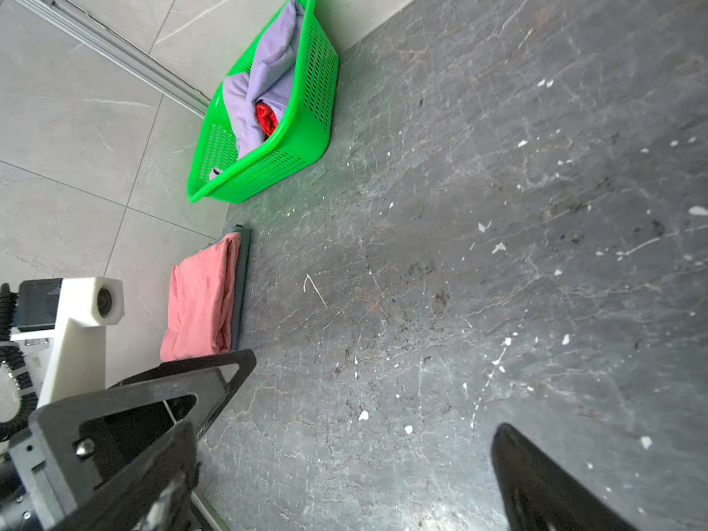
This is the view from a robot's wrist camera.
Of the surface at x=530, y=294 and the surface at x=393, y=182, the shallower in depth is the surface at x=530, y=294.
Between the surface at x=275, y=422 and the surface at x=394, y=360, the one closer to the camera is the surface at x=394, y=360.
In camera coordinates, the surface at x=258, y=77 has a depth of 387 millimetres.
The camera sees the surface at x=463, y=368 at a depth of 249 millimetres.
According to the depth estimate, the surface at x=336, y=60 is 491 millimetres from the camera.
